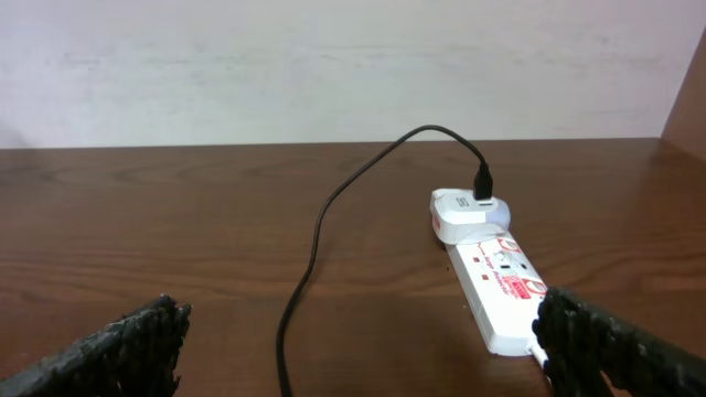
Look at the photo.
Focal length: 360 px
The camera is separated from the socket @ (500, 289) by two hundred ninety-five millimetres.
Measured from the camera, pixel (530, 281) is three hundred two millimetres away.
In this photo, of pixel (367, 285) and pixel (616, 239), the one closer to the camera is pixel (367, 285).
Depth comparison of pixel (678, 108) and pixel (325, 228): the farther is pixel (678, 108).
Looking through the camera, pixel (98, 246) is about three hundred eighty-nine millimetres away.
